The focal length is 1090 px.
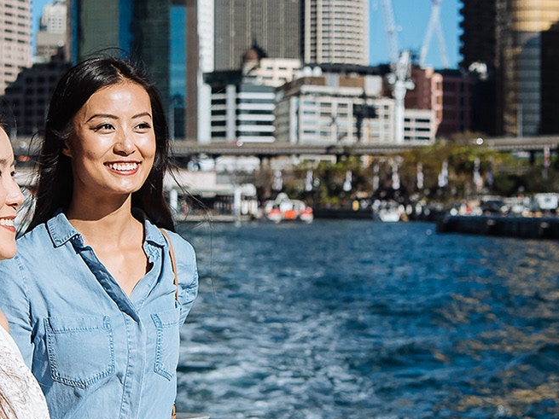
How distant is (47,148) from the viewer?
10.2 ft

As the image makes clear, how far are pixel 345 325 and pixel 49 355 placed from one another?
54.5ft

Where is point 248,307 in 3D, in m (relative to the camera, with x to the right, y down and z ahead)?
(-0.61, 1.96, 21.82)

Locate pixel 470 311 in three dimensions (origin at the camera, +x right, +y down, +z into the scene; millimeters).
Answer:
(3858, 2050, 21987)

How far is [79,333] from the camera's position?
2.79 meters

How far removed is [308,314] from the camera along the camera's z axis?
68.8 ft

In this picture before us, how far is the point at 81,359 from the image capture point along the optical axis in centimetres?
279

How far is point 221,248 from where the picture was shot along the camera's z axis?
5190 centimetres

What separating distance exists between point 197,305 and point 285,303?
1.93 m

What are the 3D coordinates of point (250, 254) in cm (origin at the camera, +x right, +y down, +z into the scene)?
(-119, 187, 4513)

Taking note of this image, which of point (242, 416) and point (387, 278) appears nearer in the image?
point (242, 416)

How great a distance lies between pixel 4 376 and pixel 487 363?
1320 centimetres

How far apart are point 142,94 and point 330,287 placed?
25.0 metres

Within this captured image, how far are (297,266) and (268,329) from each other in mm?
18615

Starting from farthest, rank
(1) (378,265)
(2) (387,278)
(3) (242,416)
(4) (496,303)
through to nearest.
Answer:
(1) (378,265), (2) (387,278), (4) (496,303), (3) (242,416)

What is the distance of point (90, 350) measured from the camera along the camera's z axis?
280cm

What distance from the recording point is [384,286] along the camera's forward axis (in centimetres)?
2815

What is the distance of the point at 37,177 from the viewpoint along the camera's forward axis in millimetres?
3210

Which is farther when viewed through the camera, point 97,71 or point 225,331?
point 225,331

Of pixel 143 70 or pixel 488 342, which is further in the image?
pixel 488 342

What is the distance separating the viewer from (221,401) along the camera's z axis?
1167 centimetres

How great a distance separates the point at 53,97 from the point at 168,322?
2.26 feet

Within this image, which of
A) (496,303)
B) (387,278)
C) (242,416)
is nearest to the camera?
(242,416)
